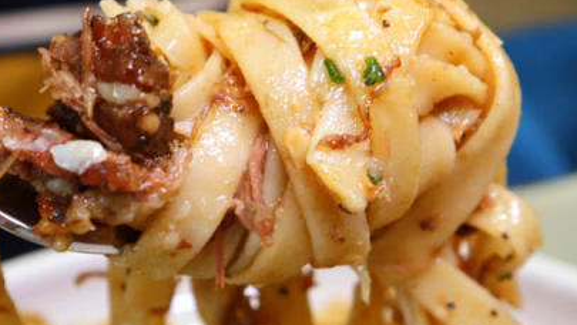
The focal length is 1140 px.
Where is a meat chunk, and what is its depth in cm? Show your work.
Location: (86, 130)
Opposite edges: (37, 230), (148, 39)
Apparent span = √((148 - 37)² + (230 - 39)²) = 221 px
True span ≈ 2.8 cm
Depth = focal length · true span / apparent span = 1140 · 2.8 / 221 = 14.4 cm
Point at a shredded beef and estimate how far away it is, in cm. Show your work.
Location: (111, 84)
Opposite edges: (77, 34), (160, 157)
Apparent span = √((160 - 77)² + (157 - 34)²) = 148 px
True span ≈ 1.9 cm
Depth = focal length · true span / apparent span = 1140 · 1.9 / 148 = 14.6 cm
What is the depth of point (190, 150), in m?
0.150
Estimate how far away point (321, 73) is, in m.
0.152
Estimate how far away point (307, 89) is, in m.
0.152
